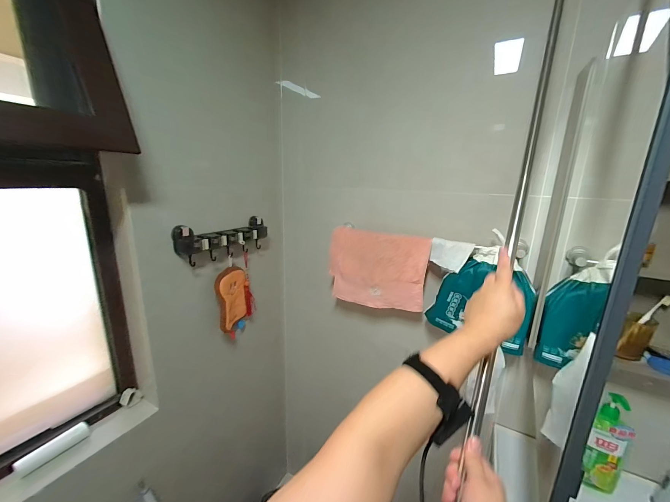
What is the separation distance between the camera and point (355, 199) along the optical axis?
132.3 cm

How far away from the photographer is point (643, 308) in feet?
2.32

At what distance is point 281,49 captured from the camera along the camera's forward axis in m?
1.08

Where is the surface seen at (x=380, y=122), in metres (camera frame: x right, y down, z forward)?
(0.190, -0.541, 1.184)

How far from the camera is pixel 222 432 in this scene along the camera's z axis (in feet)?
3.35

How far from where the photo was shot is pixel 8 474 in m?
0.63

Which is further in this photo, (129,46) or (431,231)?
(431,231)

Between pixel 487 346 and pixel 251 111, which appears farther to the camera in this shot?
pixel 251 111

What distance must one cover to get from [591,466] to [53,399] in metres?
1.44

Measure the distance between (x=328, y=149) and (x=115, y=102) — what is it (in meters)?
0.75

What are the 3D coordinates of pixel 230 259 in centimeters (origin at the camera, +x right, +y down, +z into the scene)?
(-36.5, 3.1, 98.3)

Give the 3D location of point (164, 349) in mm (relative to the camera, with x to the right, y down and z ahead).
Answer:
(-519, 301, 857)

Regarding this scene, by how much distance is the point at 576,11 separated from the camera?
68.7cm

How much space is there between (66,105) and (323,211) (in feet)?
2.96

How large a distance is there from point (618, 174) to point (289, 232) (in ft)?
3.56

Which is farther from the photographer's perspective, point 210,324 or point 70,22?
point 210,324

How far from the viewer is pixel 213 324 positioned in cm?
99.4

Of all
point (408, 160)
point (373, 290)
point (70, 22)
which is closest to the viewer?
point (70, 22)

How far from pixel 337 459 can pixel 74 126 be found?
0.76 metres

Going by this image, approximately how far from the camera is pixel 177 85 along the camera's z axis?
0.79m

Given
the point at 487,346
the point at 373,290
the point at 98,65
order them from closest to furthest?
1. the point at 487,346
2. the point at 98,65
3. the point at 373,290

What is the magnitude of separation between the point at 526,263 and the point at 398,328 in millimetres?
535

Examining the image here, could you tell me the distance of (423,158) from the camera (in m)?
1.17
